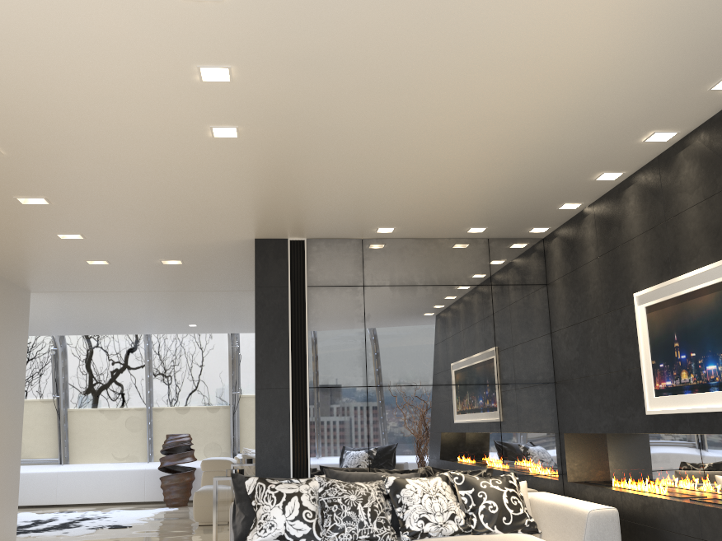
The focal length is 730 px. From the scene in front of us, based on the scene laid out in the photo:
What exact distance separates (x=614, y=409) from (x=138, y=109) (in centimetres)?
383

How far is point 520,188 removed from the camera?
17.3ft

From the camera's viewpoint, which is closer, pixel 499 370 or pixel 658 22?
pixel 658 22

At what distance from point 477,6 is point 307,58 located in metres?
0.80

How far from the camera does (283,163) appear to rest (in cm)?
463

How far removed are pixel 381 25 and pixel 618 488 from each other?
3948mm

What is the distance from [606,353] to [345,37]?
336cm

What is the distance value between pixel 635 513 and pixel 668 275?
1.68 m

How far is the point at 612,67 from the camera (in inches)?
140

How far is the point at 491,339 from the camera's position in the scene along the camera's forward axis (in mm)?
6441

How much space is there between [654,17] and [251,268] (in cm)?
515

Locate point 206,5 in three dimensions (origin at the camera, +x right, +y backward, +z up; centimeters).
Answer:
(-61, -290, 105)

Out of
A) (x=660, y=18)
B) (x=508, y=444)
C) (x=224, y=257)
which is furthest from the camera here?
(x=224, y=257)

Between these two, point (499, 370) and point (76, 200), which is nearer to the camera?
point (76, 200)

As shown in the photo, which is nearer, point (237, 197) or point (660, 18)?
point (660, 18)

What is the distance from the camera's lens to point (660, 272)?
469 centimetres

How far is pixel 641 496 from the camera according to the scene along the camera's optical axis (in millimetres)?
4920

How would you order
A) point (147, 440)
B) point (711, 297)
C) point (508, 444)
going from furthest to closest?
point (147, 440) → point (508, 444) → point (711, 297)

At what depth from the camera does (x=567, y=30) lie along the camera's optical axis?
320 cm

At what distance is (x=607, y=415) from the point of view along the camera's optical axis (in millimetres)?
5430

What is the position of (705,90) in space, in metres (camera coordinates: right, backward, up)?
(1.77, -3.83, 0.93)

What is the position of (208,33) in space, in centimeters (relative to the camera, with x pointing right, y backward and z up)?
(-65, -311, 101)

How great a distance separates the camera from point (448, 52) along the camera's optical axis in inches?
132
